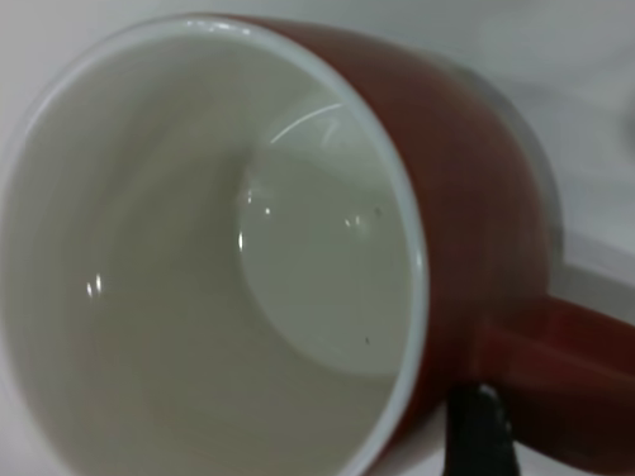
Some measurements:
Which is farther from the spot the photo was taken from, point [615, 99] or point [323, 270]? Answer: point [323, 270]
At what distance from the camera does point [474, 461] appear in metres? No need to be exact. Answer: 0.10
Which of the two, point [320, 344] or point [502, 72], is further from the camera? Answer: point [320, 344]
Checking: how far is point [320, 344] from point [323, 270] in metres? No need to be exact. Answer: 0.02
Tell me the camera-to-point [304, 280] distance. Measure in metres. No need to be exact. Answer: 0.20
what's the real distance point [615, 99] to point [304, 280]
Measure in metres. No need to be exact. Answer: 0.09
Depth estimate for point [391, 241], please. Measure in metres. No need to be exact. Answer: 0.19
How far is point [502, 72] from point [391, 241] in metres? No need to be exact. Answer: 0.05
